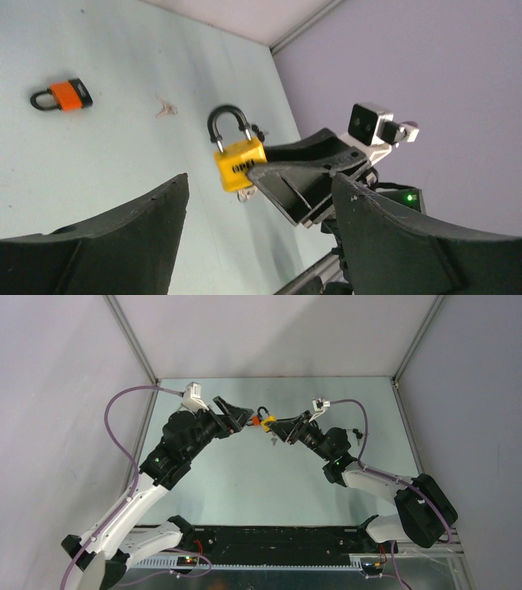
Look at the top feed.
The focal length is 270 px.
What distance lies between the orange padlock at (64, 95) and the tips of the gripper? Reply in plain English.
The gap between the jaw tips and the orange padlock at (64, 95) is about 0.396 metres.

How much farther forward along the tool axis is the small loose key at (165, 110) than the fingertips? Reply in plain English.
Along where the gripper points, the separation between its tips and the small loose key at (165, 110) is 0.323 metres.

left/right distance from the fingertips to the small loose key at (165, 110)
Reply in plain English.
Measured left/right from the fingertips, the small loose key at (165, 110) sits 0.195 metres to the left.

